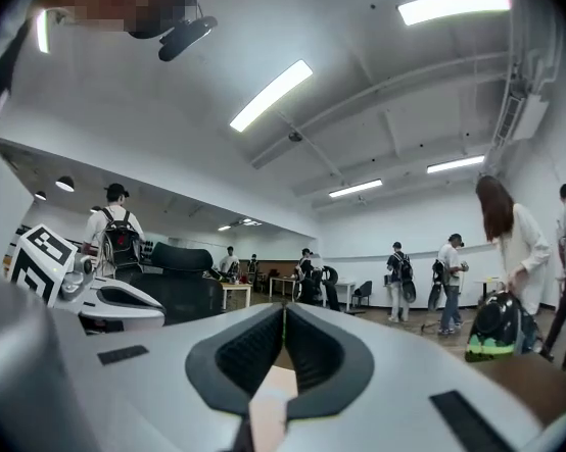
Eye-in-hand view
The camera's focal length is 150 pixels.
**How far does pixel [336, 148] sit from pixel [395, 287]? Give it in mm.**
3140 mm

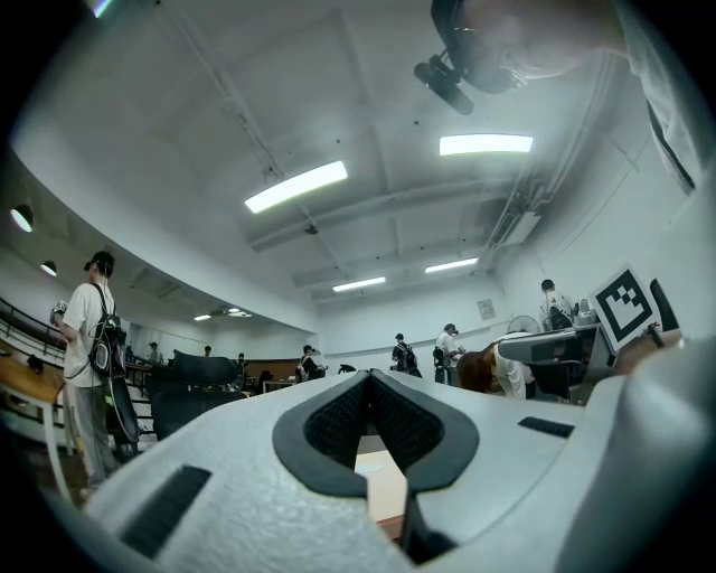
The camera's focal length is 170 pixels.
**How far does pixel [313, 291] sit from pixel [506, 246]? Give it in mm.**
5605 mm

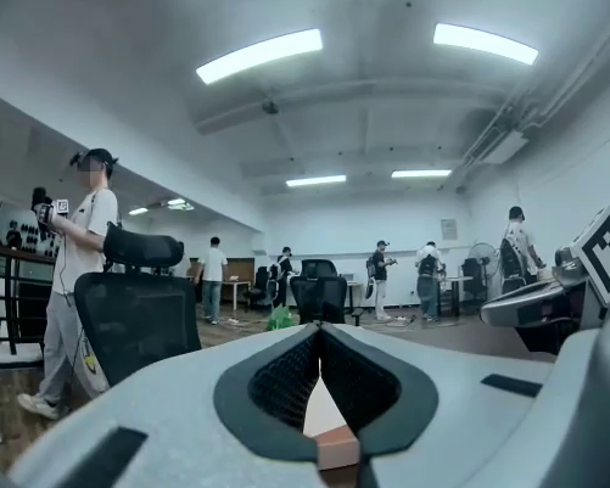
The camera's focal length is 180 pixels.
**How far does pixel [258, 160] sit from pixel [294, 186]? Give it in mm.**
1212 mm

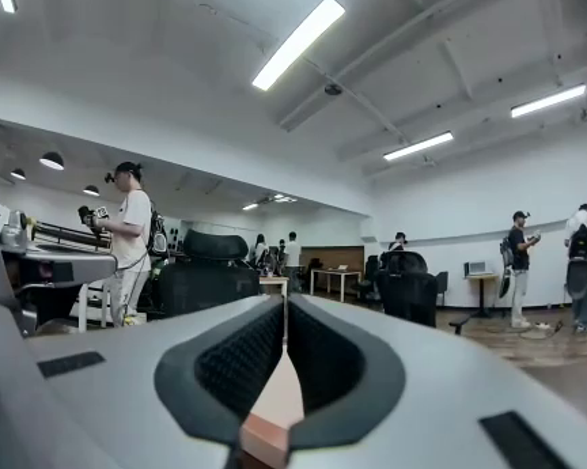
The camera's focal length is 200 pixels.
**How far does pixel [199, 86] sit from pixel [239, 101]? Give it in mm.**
727 mm

